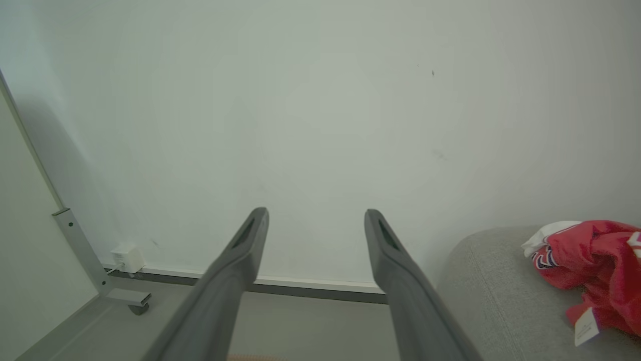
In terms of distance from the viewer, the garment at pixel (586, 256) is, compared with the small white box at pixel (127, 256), closer.
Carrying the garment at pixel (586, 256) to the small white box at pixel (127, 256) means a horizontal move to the left in the frame.
